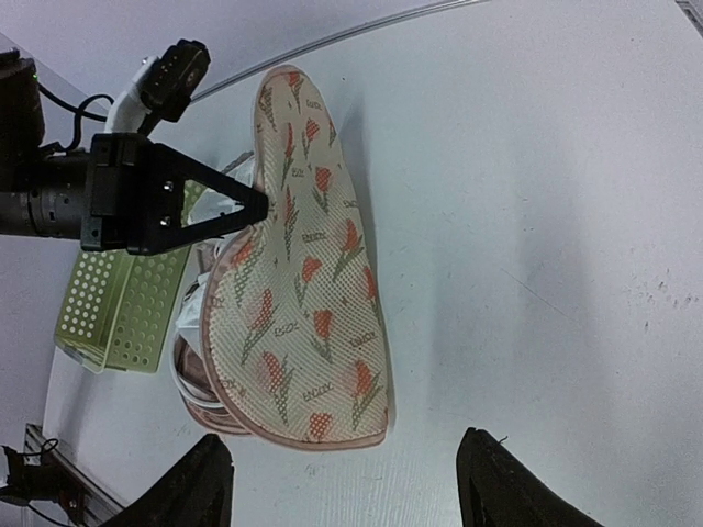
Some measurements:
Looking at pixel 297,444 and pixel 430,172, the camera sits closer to pixel 297,444.
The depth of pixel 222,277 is 0.214 m.
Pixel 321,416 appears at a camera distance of 0.237 m.
